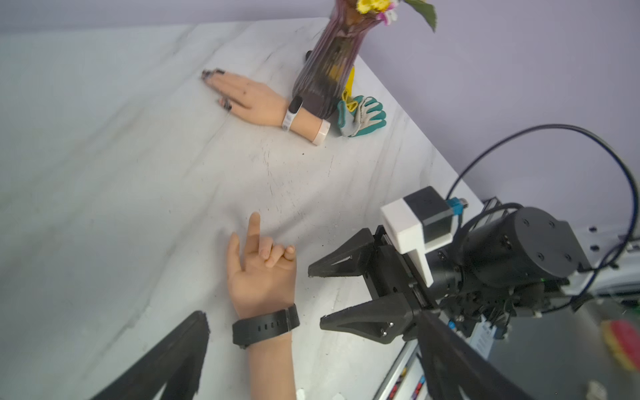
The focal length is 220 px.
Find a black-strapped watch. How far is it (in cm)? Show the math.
Position in the image: (254, 329)
Endpoints: (232, 336), (298, 318)
Size in the image = √((298 − 232)² + (336 − 318)²) = 68 px
Physical size ≈ 7.0 cm
Distance = focal length × physical size / size in the image = 220 × 7.0 / 68 = 22.6 cm
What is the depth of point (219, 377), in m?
0.262
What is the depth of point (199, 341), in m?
0.088
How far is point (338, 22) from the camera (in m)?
0.360
